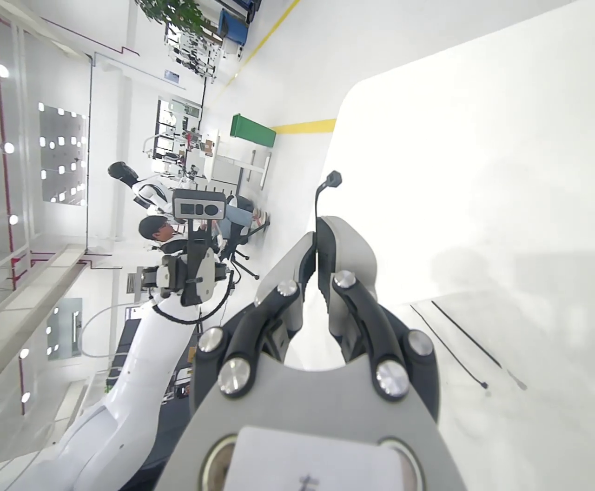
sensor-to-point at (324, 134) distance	1671 millimetres.
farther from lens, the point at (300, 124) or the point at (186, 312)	The point at (300, 124).
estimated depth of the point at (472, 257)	225 millimetres.
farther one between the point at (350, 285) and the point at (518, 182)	The point at (518, 182).
